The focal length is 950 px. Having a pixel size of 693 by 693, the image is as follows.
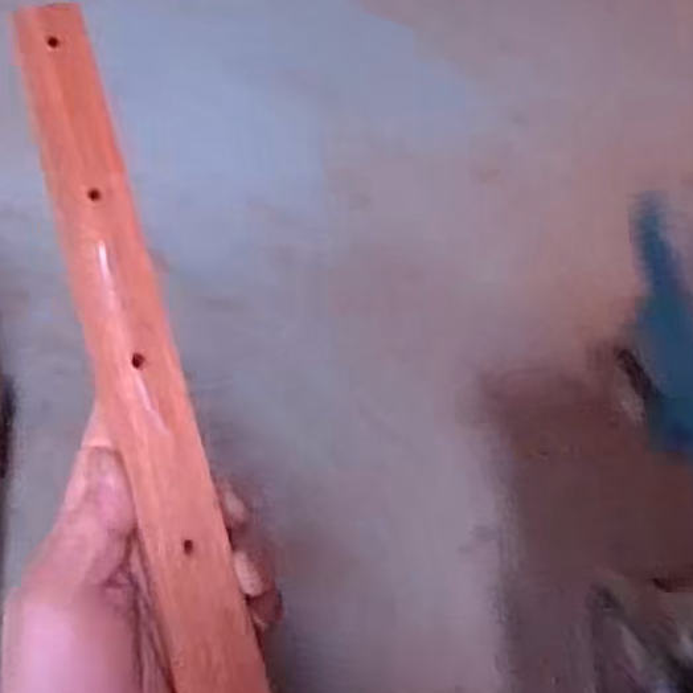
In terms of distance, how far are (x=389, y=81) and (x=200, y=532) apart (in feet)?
5.159

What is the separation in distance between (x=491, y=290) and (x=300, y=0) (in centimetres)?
76.8

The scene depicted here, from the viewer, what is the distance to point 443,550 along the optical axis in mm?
1420

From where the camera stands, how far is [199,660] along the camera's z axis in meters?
0.347

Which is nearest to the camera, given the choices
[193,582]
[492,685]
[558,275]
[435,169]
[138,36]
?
[193,582]

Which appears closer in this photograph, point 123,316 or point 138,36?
point 123,316

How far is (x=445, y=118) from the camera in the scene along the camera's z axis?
1.731 metres

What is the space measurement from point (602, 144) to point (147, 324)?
1.396 meters

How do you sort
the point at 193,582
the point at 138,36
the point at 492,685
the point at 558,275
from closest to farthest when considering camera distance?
the point at 193,582 → the point at 492,685 → the point at 558,275 → the point at 138,36

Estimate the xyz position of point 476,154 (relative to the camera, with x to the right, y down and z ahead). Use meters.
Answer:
(0.231, -0.344, 1.667)

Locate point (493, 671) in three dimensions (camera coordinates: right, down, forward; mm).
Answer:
(197, 432, 1339)

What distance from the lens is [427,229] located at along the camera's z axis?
1604 mm

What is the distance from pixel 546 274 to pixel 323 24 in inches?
28.74

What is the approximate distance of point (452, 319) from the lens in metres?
1.523

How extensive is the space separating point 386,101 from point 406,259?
1.256 feet

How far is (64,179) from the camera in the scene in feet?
1.227

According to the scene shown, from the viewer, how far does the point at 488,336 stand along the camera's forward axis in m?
1.510

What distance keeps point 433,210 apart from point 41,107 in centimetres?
128.0

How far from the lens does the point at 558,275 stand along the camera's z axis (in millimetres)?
1513

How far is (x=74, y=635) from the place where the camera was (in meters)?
0.338

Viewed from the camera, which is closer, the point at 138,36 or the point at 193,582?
the point at 193,582

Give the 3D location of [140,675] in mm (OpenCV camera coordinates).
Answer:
(-74, 117, 352)
